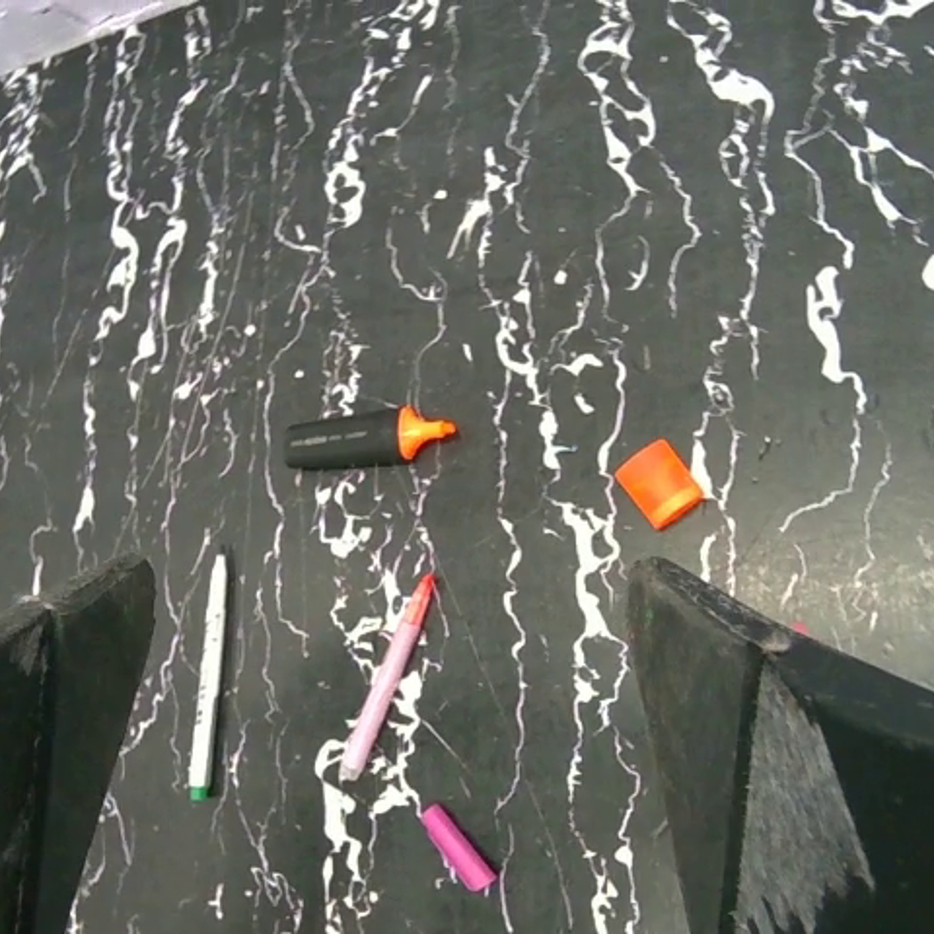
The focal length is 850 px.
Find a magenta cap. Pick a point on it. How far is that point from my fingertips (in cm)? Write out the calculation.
Where the fingertips would meet: pixel (384, 576), depth: about 14.9 cm
Magenta cap: pixel (458, 847), depth: about 37.4 cm
Forward = object depth - fingertip depth = 37.4 - 14.9 = 22.5 cm
Right of the fingertips: about 2.1 cm
Down from the fingertips: about 14.8 cm
Straight-line distance = sqrt(forward^2 + right^2 + down^2) = sqrt(22.5^2 + 2.1^2 + 14.8^2) = 27.0 cm
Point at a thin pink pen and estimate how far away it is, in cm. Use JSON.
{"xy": [388, 674], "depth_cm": 40.7}
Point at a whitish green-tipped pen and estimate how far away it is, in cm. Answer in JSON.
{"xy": [209, 672], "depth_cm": 45.2}
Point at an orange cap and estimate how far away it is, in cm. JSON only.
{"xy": [660, 485], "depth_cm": 36.5}
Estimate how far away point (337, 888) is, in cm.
40.5
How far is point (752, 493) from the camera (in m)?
0.362
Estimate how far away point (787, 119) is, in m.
0.390
